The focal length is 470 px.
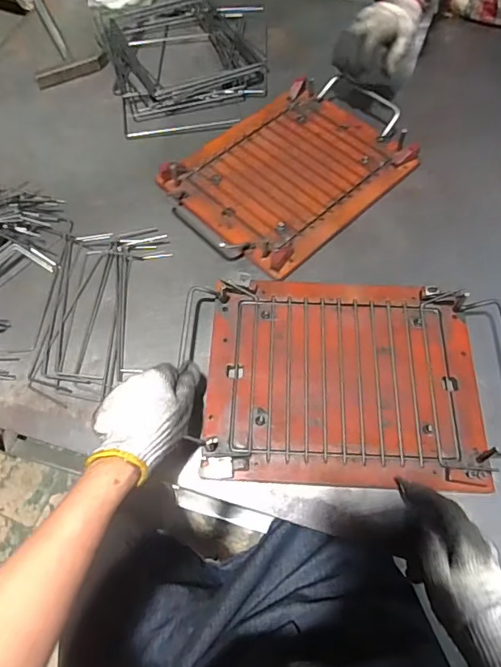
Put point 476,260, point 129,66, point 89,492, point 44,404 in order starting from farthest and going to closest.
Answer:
1. point 129,66
2. point 476,260
3. point 44,404
4. point 89,492

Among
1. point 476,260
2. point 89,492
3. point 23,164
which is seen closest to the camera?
point 89,492

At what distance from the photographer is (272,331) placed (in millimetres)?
566

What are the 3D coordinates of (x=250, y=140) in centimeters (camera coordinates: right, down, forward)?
(0.1, -29.0, 71.4)

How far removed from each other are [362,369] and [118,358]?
0.939 feet

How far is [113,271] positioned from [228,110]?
1.143 ft

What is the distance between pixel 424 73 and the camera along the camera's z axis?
81.9 cm

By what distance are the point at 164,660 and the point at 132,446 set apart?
0.886 ft

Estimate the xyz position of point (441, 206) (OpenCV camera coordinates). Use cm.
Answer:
(26.6, -17.7, 66.1)

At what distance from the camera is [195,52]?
845 millimetres

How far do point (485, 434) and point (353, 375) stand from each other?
15.0cm

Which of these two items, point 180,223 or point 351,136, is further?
point 351,136

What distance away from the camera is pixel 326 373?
0.543 metres

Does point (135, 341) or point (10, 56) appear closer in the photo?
point (135, 341)

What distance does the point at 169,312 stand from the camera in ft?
1.953

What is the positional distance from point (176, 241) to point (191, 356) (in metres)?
0.169

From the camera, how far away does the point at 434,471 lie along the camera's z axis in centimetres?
49.2

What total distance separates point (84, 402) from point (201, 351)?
0.476 feet

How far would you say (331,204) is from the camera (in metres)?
0.654

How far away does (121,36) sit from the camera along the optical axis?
81.6 cm

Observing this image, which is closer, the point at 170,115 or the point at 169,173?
the point at 169,173

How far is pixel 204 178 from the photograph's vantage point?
2.219ft

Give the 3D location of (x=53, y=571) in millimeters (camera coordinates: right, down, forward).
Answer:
(-142, 171, 342)
